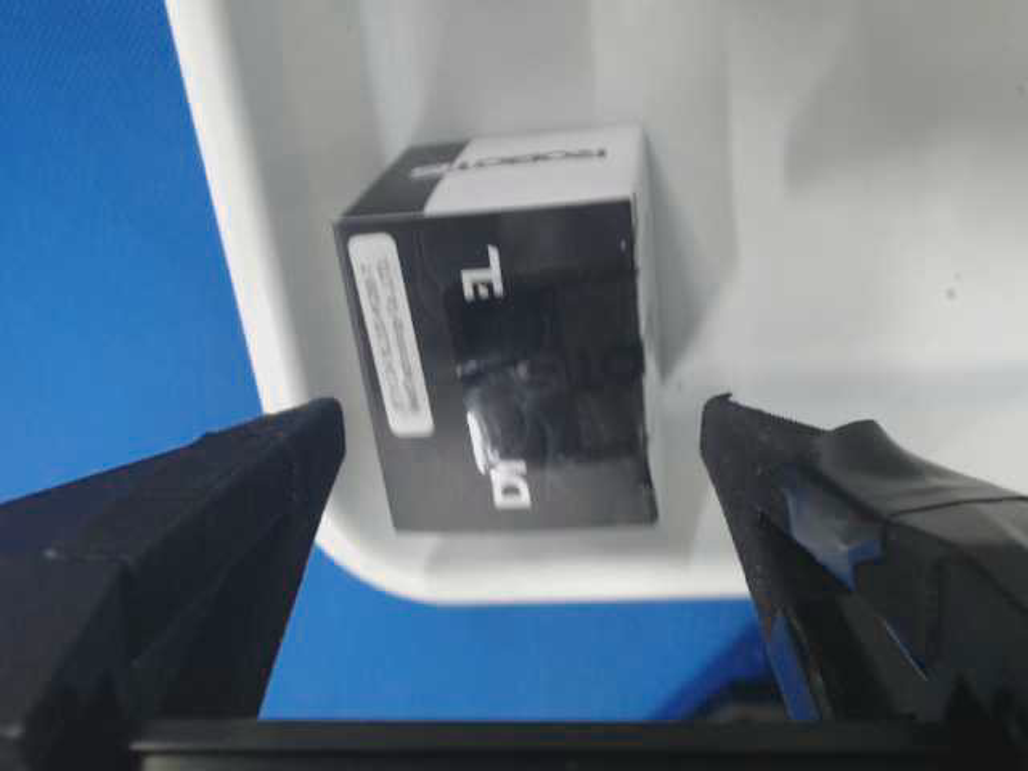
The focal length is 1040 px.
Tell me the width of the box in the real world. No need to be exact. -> Around 5 centimetres.
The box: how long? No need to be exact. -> Around 7 centimetres.
